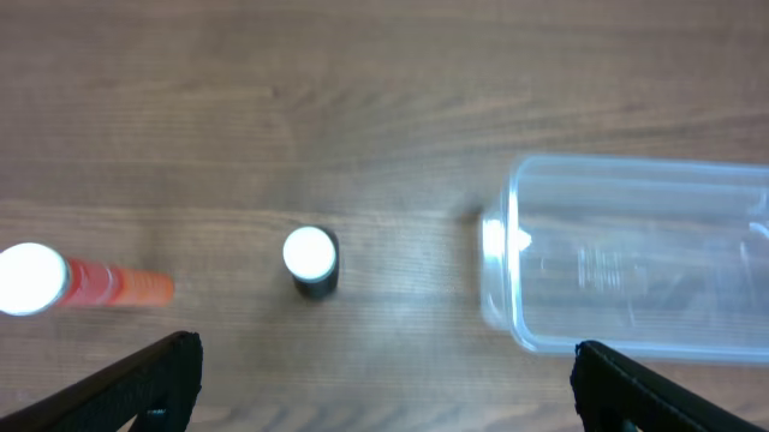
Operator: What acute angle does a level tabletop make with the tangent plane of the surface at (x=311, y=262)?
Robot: Approx. 2 deg.
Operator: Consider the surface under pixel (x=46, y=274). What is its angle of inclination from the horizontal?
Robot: Approx. 10 deg.
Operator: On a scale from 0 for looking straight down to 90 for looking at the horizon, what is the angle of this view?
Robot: Approx. 14 deg.
